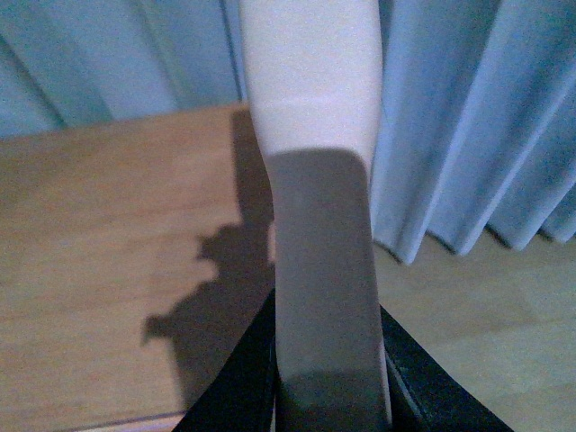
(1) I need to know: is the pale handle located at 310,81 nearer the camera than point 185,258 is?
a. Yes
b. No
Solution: a
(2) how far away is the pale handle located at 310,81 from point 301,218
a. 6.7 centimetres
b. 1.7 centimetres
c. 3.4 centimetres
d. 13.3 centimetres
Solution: c
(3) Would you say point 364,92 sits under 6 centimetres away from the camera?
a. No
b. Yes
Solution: a
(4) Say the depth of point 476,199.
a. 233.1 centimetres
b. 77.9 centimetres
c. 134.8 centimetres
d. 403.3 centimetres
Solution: b
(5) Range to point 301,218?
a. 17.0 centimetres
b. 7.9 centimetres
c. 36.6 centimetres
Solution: b
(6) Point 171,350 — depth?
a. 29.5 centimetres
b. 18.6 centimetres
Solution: a
